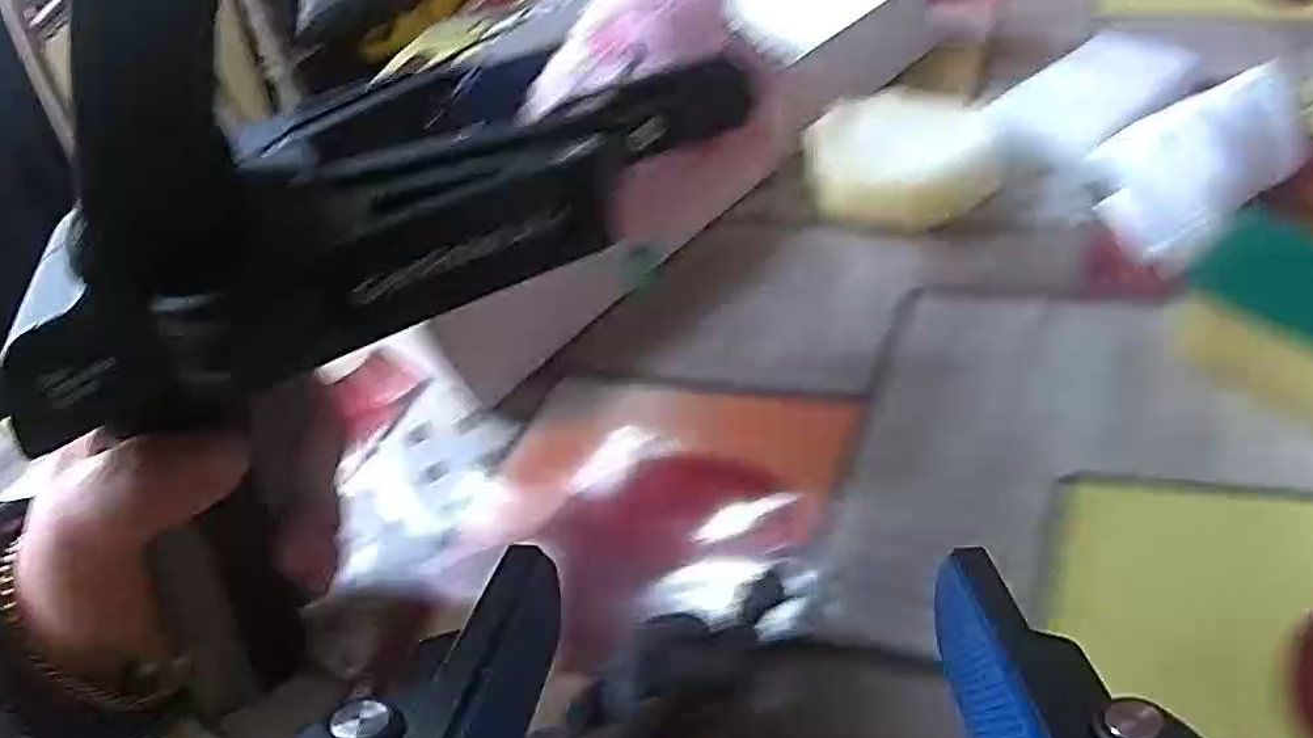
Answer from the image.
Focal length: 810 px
1. How much distance separates the camera from the pale yellow round sponge (m)?
0.255 meters
2. From this photo, how wide is the pale yellow round sponge (m)?
0.068 meters
